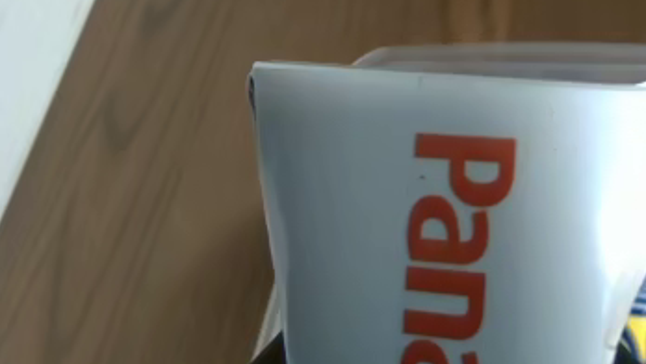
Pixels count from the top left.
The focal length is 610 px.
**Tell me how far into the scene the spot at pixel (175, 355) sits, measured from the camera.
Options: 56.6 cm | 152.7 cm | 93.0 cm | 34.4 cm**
34.4 cm

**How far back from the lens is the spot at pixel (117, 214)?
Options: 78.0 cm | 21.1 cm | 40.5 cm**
40.5 cm

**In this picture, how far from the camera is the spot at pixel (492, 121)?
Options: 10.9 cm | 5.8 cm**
5.8 cm

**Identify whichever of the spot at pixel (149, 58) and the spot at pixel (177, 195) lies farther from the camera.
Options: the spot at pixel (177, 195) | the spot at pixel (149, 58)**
the spot at pixel (149, 58)

